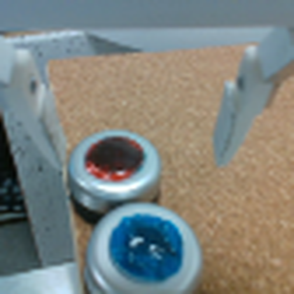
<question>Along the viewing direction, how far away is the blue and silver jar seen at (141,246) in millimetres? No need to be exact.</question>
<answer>204 mm</answer>
